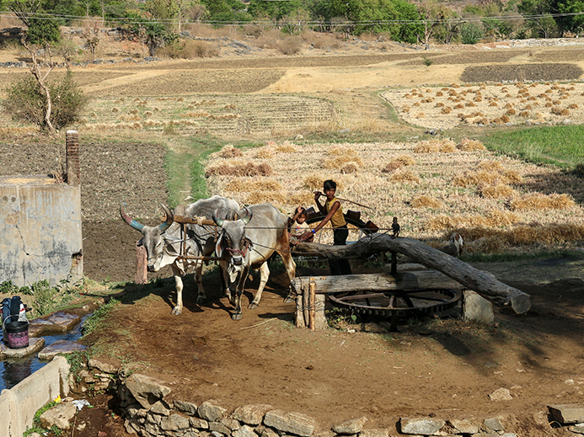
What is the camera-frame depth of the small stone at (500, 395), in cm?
917.2
